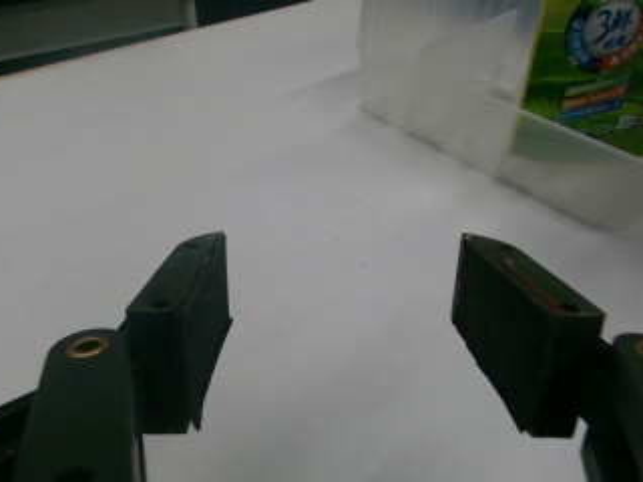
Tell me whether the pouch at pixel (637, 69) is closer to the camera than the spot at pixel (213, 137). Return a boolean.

True

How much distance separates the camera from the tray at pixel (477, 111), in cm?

28.0 centimeters

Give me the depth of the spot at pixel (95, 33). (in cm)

147.2 centimeters

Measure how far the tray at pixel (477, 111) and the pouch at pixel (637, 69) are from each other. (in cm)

8.7 centimeters

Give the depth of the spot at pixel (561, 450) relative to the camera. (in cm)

17.3 centimeters

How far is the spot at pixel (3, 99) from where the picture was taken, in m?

0.335 meters

